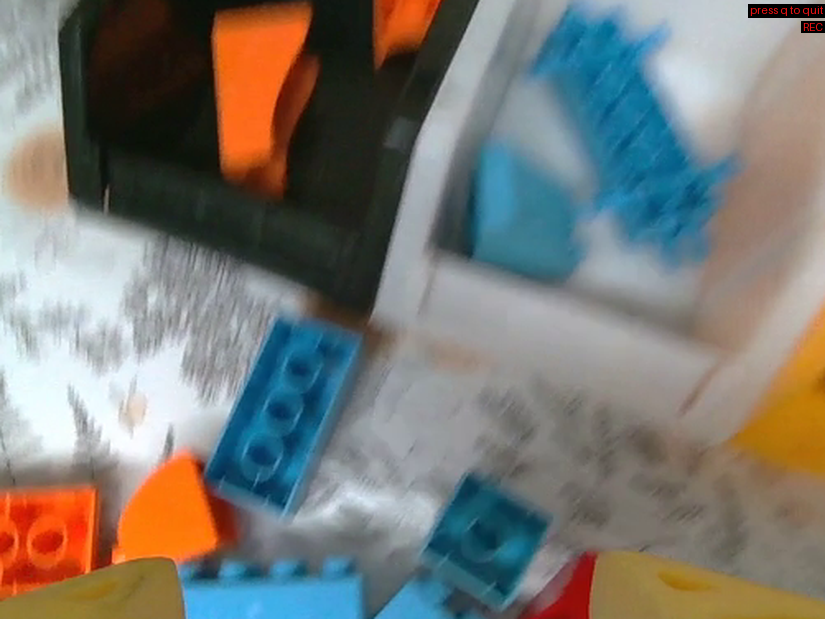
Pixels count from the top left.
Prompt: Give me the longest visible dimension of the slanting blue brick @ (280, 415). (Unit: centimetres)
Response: Approximately 6.5 centimeters.

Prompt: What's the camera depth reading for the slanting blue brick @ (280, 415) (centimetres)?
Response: Approximately 21.9 centimeters.

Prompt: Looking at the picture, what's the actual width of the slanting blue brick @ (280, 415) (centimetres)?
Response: Approximately 3.4 centimeters.

